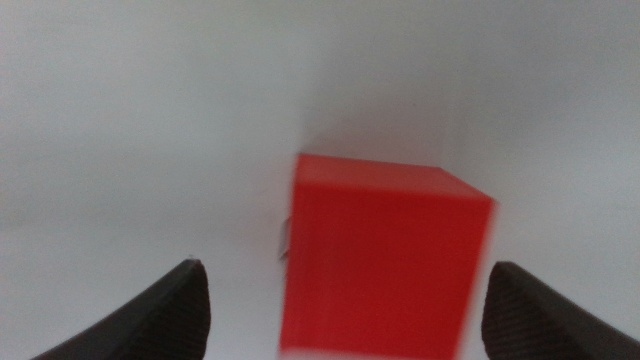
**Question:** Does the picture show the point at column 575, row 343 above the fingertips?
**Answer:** no

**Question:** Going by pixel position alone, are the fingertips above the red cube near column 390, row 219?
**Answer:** no

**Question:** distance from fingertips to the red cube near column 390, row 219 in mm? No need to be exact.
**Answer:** 27 mm

